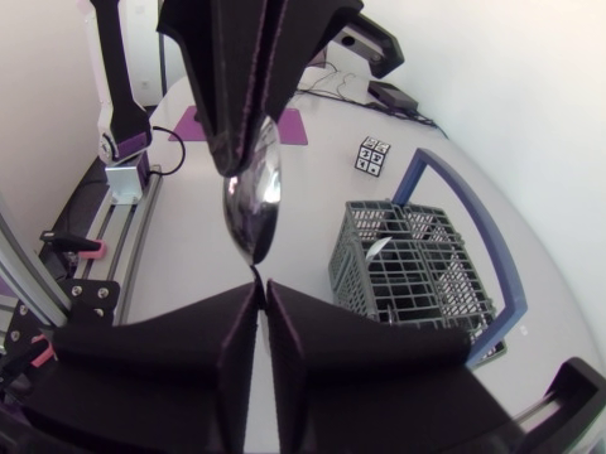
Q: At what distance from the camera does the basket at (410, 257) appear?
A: 29.8cm
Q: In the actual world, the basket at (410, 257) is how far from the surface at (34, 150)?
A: 192.8cm
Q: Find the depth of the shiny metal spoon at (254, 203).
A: 6.9cm
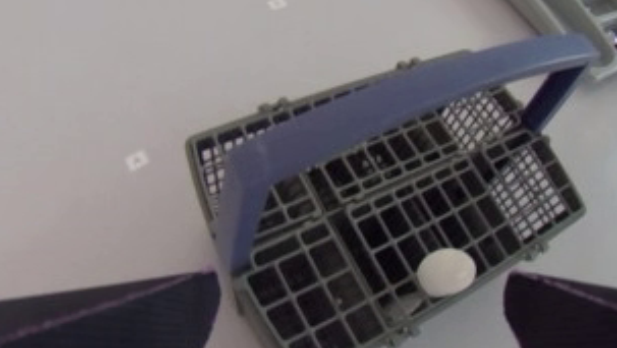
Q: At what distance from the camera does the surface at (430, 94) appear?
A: 16.9cm
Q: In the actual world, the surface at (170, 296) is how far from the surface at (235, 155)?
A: 8.0cm
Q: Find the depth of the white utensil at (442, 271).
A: 21.7cm
